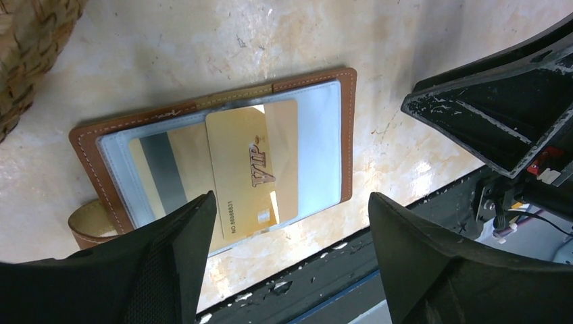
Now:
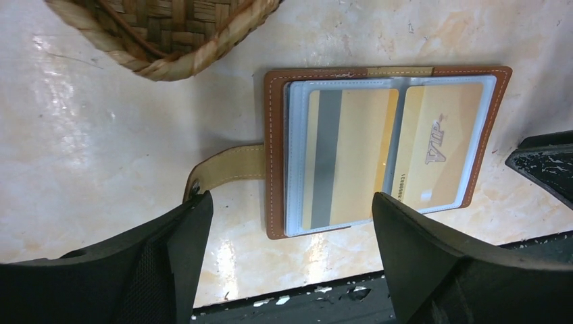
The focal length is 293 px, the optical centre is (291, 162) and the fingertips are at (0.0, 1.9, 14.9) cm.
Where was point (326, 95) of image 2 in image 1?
[150, 140]
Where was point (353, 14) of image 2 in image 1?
[167, 45]
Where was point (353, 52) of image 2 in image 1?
[183, 82]
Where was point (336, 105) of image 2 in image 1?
[166, 147]
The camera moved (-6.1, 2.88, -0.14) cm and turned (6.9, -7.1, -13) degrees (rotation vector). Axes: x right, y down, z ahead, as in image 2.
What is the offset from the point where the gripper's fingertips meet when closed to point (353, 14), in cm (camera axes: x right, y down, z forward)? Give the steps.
Match in image 1: (167, 45)
Lens distortion: small
Without the rotation = (167, 45) rotated by (-6.9, 7.1, 13) degrees = (235, 69)
Shift in x = 235 - 353 = -118 px
Pixels from centre = 235 - 291 = -56 px
Depth = (focal length * move right - pixels from centre * move ahead) / shift = (293 * (-6.1) - (-56) * (-0.14)) / (-118) = (-1787.3 - 7.84) / (-118) = -1795.14 / (-118) = 15.2 cm
Right of the camera = (x - centre x) * depth / focal length = (353 - 291) * 15.2 / 293 = 3.2 cm
Down from the camera = (y - centre y) * depth / focal length = (14 - 162) * 15.2 / 293 = -7.7 cm
From the fingertips = (right, down, depth) - fingertips = (3.2, -7.7, 15.2) - (0.0, 1.9, 14.9) = (3.2, -9.6, 0.3) cm
Between the fingers? no
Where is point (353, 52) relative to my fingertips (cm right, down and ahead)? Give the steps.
Match in image 1: (183, 82)
Lens distortion: small
Without the rotation = (183, 82) rotated by (-6.9, 7.1, 13) degrees = (240, 104)
Shift in x = 240 - 353 = -113 px
Pixels from centre = 240 - 291 = -51 px
Depth = (focal length * move right - pixels from centre * move ahead) / shift = (293 * (-6.1) - (-51) * (-0.14)) / (-113) = (-1787.3 - 7.14) / (-113) = -1794.44 / (-113) = 15.9 cm
Right of the camera = (x - centre x) * depth / focal length = (353 - 291) * 15.9 / 293 = 3.4 cm
Down from the camera = (y - centre y) * depth / focal length = (52 - 162) * 15.9 / 293 = -6.0 cm
From the fingertips = (right, down, depth) - fingertips = (3.4, -6.0, 15.9) - (0.0, 1.9, 14.9) = (3.4, -7.9, 1.0) cm
Between the fingers? no
